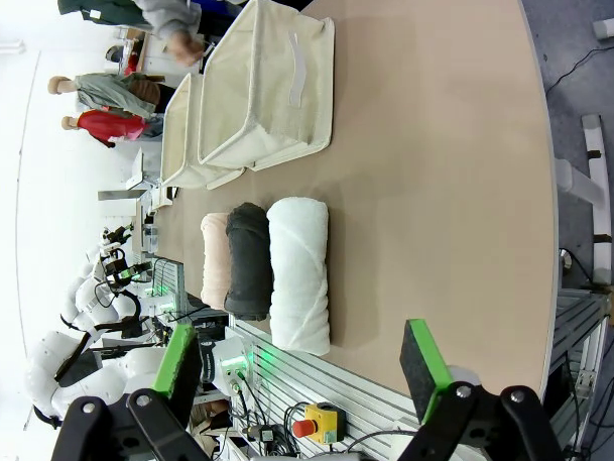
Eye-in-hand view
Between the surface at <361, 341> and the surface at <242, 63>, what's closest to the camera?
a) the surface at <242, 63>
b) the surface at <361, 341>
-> b
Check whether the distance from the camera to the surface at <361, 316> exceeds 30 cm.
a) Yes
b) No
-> a
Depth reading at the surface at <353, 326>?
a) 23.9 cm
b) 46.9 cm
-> b
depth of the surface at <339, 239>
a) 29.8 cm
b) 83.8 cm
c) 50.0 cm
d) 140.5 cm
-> c
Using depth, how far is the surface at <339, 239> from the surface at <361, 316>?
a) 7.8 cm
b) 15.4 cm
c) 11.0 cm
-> c
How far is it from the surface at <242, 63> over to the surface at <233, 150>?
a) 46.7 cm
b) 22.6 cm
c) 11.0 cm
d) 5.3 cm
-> b
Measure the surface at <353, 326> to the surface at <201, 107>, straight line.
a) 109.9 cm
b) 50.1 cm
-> b
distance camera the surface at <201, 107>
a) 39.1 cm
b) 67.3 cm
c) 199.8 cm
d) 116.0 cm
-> b
